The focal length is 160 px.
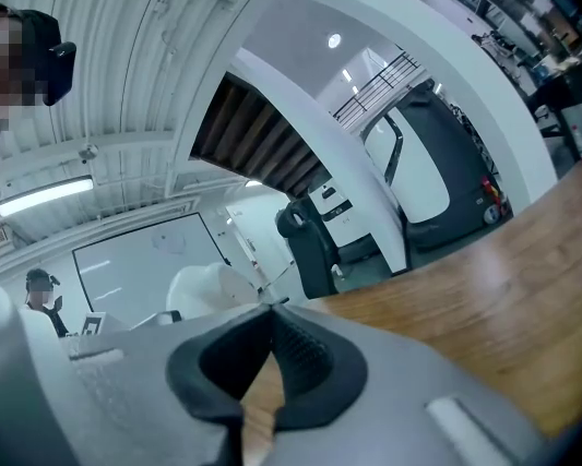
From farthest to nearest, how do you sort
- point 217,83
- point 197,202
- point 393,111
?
point 197,202
point 217,83
point 393,111

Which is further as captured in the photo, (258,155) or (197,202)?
(197,202)

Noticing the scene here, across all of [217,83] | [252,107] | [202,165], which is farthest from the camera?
[202,165]

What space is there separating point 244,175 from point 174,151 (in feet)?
3.385

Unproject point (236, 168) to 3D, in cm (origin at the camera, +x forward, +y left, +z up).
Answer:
(222.1, 79.1, 94.6)

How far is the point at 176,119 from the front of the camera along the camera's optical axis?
132.9 centimetres

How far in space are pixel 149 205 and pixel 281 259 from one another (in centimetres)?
282.0

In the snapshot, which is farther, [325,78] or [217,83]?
[325,78]

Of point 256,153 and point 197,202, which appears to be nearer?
point 256,153

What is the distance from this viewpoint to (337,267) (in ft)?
5.756

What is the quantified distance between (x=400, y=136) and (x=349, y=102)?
4.944m

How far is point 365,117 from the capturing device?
414.7 centimetres

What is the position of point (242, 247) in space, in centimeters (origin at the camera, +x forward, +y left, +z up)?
(319.5, 95.3, -29.1)

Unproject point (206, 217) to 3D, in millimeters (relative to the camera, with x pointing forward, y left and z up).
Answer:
(2899, 1605, 282)

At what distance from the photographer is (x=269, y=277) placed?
10.703 feet

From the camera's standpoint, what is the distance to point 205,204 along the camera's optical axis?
9.671ft

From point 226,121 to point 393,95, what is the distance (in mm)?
4931

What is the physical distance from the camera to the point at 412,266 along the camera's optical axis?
1.034 m

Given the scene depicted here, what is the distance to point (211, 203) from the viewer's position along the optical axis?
119.22 inches

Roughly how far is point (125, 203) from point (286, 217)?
105.49 inches

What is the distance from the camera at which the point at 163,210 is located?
223.5cm

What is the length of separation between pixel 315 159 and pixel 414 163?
65.73 inches

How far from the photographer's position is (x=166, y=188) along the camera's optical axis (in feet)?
6.108
